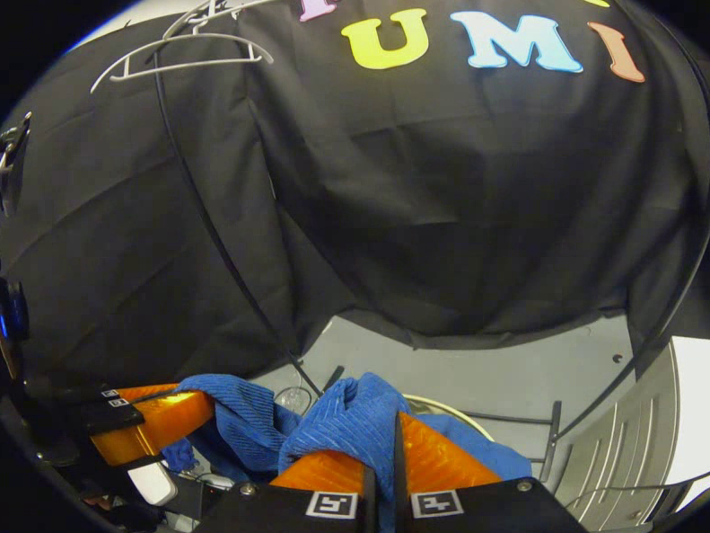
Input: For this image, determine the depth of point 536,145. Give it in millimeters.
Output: Depth: 616 mm.
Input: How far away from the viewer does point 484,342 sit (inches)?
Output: Estimated at 40 in.
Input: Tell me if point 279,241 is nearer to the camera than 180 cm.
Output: yes
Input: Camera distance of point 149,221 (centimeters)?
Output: The camera is 72 cm from point 149,221.
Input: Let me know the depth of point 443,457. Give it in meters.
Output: The camera is 0.09 m from point 443,457.
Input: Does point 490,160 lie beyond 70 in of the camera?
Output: no
